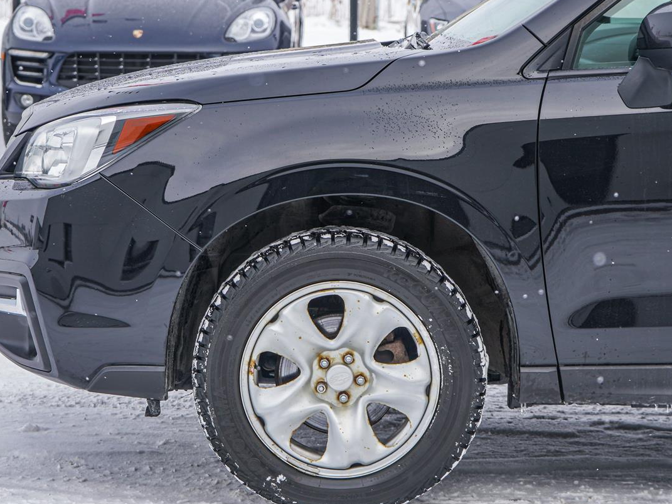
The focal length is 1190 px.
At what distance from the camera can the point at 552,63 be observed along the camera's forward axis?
10.7 feet

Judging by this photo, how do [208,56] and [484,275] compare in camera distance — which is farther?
[208,56]

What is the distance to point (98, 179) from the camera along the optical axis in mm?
3272

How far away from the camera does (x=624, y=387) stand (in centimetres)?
326

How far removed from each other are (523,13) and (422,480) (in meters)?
1.37

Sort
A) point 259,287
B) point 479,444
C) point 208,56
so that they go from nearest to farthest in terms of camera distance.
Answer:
point 259,287 → point 479,444 → point 208,56

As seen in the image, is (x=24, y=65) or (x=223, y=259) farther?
(x=24, y=65)

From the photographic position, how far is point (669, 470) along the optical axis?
3746 mm

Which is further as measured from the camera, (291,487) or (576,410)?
(576,410)

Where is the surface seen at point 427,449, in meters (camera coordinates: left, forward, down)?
(-0.25, 3.28, 0.54)

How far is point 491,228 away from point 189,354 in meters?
0.95

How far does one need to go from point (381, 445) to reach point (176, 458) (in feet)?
2.74

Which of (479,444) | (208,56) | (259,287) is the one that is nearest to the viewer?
(259,287)

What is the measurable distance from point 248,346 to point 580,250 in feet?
3.04

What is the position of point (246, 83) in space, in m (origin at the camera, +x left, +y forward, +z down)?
(0.25, 3.31, -0.47)

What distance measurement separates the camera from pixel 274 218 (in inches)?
135

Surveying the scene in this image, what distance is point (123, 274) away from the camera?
10.7 ft

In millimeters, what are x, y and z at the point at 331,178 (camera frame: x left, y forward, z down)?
(12, 3213, -198)

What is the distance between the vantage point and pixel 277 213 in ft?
11.2

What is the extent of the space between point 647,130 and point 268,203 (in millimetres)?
1026

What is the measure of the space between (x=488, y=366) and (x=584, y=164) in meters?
0.70

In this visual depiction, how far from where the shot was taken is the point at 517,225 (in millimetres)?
3175

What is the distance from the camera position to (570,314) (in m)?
3.21
